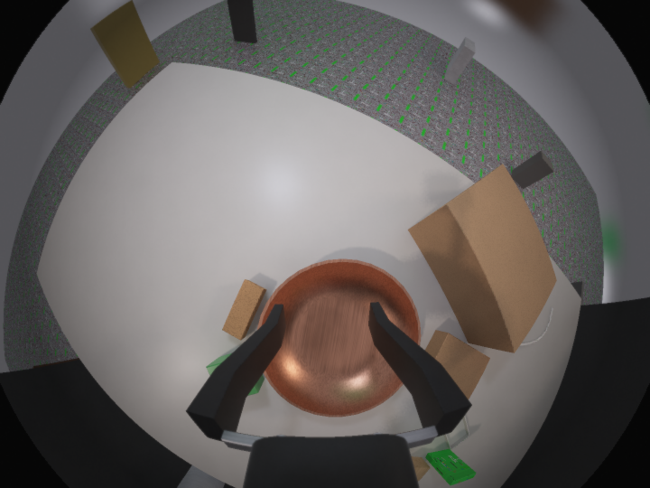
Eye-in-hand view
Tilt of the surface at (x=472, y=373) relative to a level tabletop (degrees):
0
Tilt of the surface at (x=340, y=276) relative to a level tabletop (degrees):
47
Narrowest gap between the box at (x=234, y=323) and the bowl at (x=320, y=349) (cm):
2.0
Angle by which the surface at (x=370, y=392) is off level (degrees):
52
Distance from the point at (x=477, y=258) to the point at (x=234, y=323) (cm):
25.3
